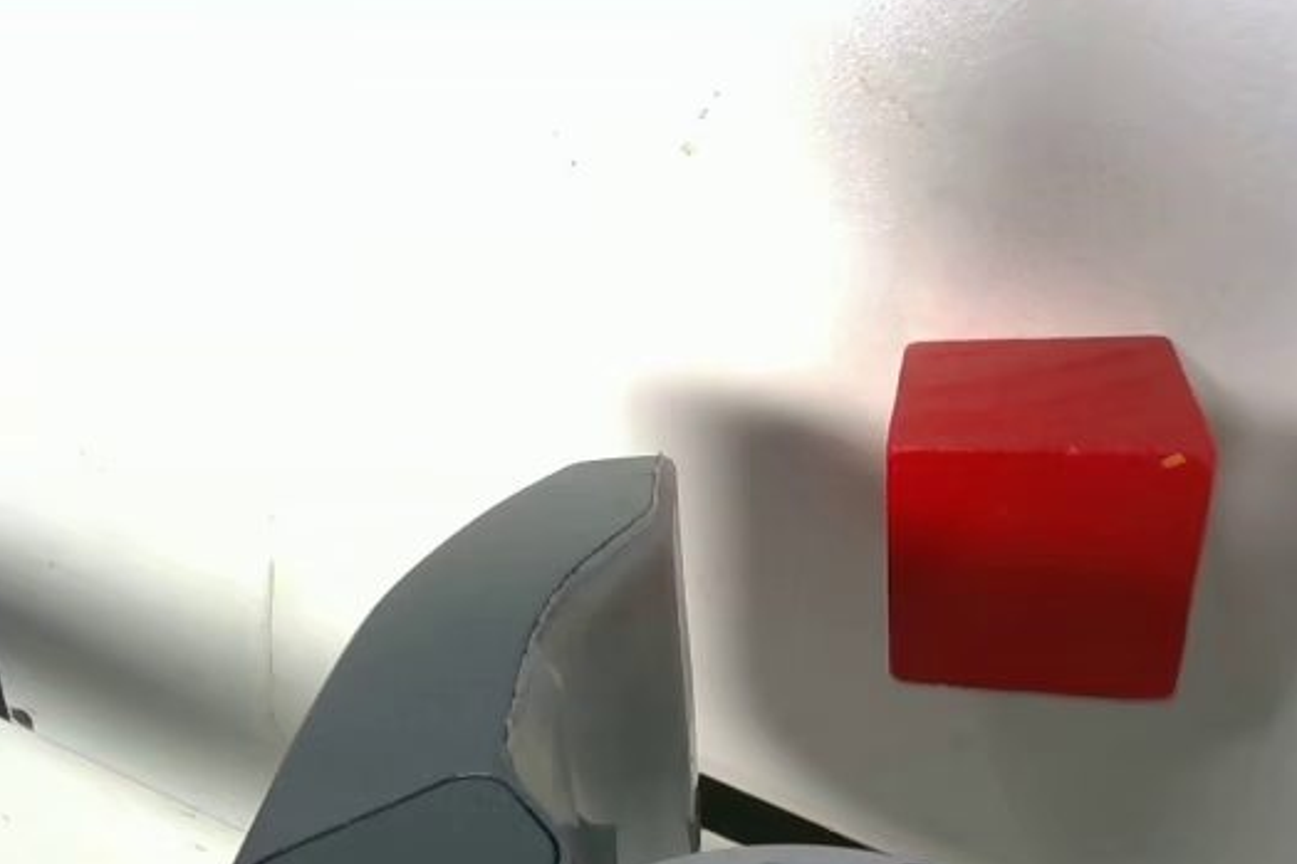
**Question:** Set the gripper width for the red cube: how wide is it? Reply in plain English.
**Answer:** That'd be about 3.9 cm.

